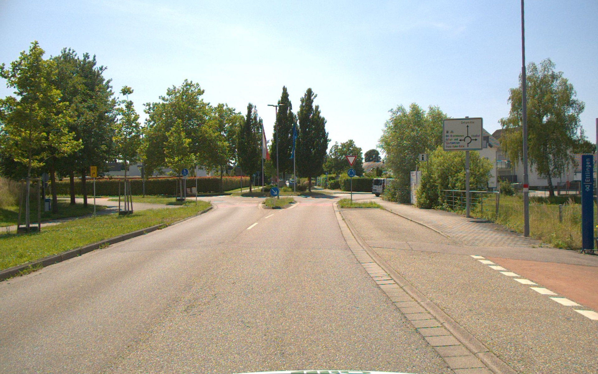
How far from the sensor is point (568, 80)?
5479 centimetres

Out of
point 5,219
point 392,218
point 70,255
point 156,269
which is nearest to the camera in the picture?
point 156,269

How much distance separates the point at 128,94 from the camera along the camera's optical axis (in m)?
31.5

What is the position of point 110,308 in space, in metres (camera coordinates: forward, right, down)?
(6.40, -2.47, 1.51)

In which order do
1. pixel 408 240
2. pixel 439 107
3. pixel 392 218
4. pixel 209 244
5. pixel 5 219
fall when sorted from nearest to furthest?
1. pixel 209 244
2. pixel 408 240
3. pixel 392 218
4. pixel 5 219
5. pixel 439 107

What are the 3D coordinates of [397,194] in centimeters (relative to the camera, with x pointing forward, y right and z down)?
(3783, 705, 75)

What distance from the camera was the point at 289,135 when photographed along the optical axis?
64.8m

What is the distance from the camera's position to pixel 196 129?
65598mm

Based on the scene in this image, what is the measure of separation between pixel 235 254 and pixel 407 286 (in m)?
4.49

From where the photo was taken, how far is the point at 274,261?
32.9 feet

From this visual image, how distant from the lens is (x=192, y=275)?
27.8 feet

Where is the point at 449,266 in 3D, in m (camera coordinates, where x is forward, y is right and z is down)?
(9.77, 2.84, 1.52)

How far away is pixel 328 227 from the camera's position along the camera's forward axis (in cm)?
1842

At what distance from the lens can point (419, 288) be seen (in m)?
7.50

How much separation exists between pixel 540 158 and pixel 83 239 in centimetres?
5013

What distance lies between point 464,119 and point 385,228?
570 cm

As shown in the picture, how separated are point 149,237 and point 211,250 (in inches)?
200

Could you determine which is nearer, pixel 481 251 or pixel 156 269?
pixel 156 269

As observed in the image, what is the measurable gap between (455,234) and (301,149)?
141 feet

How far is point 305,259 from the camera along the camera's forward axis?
10286 mm

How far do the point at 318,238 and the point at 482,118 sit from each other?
360 inches

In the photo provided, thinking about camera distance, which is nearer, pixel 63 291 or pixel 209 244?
pixel 63 291

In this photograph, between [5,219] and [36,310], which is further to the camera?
[5,219]
